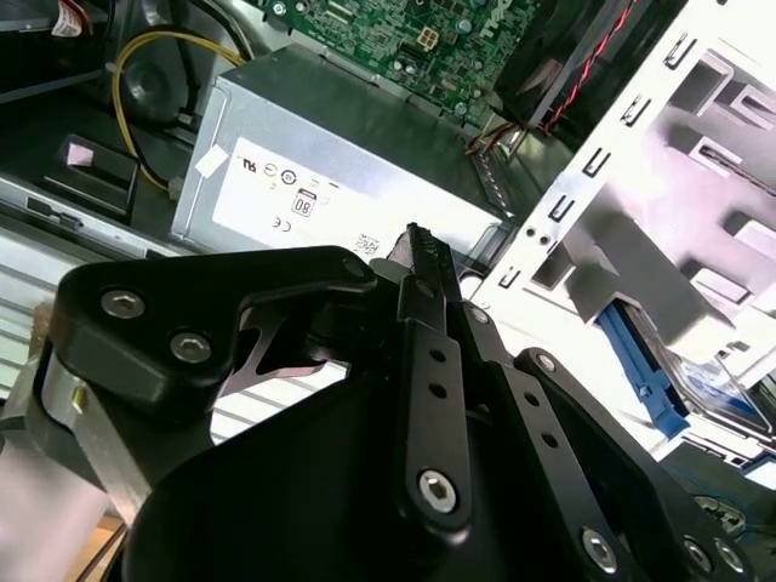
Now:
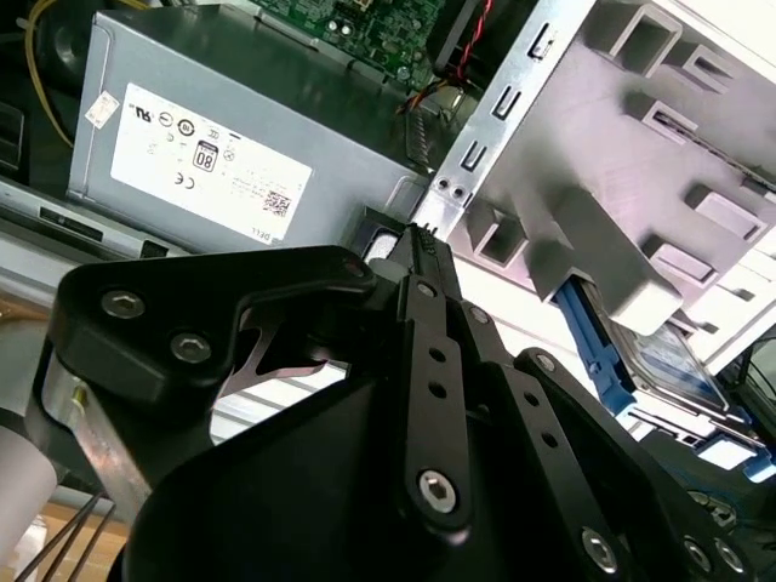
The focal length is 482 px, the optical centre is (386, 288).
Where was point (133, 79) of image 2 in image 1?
[244, 134]
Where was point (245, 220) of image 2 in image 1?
hidden
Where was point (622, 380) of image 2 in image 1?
[675, 404]
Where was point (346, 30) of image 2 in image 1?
[409, 70]
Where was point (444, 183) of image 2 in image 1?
[531, 231]
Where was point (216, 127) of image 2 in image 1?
[317, 177]
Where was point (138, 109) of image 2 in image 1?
[245, 161]
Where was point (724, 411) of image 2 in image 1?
[769, 433]
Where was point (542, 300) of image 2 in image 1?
[585, 321]
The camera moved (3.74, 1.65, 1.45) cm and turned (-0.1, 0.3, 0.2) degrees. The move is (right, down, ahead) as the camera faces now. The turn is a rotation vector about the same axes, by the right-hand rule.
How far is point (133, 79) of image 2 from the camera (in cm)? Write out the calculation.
Match in image 1: (244, 134)
Lens distortion: small
With the camera's turn undone = (244, 134) rotated by (0.1, -0.3, -0.2) degrees = (241, 133)
Parallax in x = 241 - 133 = 108 px
Pixels from centre = 241 - 386 = -145 px
Depth = (focal length * move right - pixels from centre * move ahead) / parallax = (482 * 3.74 - (-145) * 1.45) / 108 = (1802.68 - (-210.25)) / 108 = 2012.93 / 108 = 18.6 cm
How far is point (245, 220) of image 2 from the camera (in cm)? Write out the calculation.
Match in image 1: hidden, so can't triangulate
Estimated depth ~ 21.3 cm
